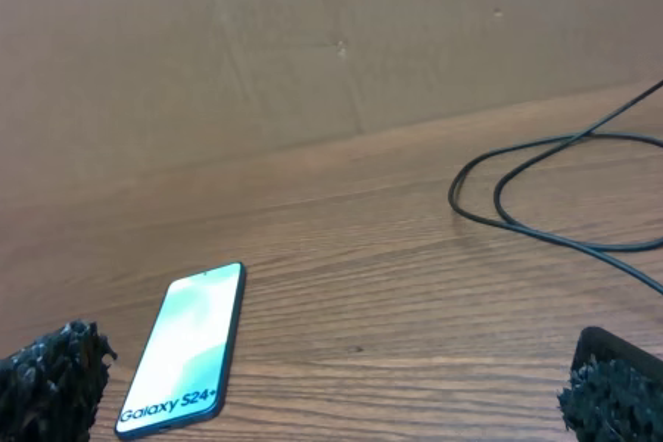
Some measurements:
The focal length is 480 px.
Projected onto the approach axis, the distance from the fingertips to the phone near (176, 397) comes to 6in.
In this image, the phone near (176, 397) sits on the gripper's left.
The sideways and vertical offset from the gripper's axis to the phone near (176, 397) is 5in left and 8in down.
